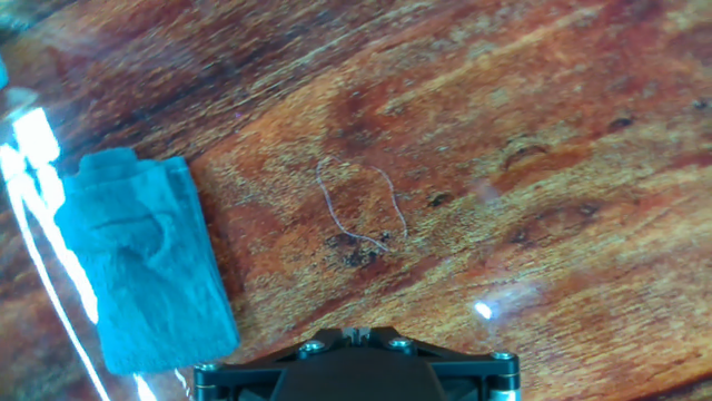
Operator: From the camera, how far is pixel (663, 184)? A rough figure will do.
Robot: Approximately 39 cm.
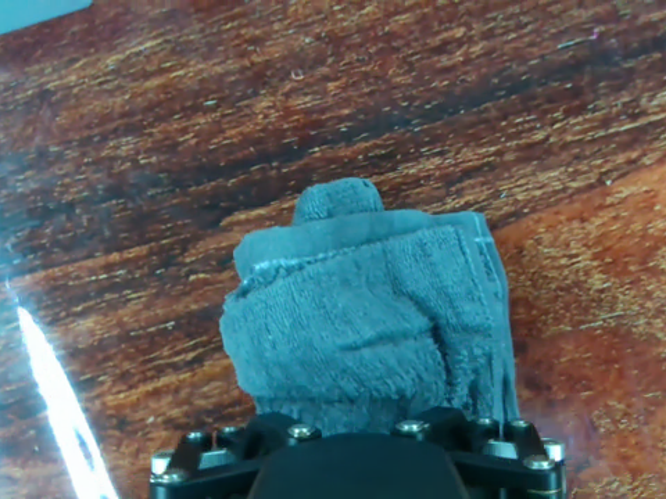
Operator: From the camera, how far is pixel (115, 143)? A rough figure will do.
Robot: Approximately 29 cm.
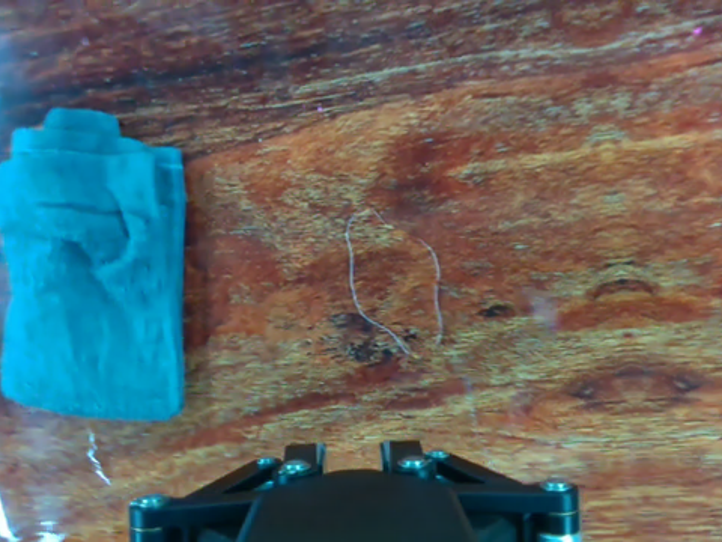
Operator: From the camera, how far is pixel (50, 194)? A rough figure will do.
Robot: Approximately 42 cm.
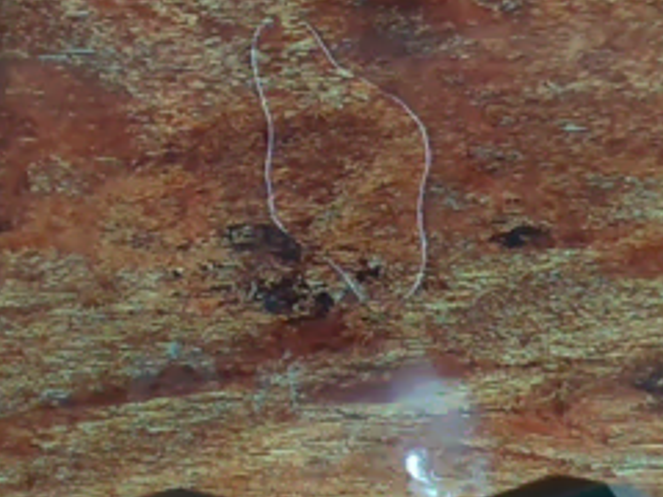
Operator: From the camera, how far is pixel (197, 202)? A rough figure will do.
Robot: Approximately 45 cm.
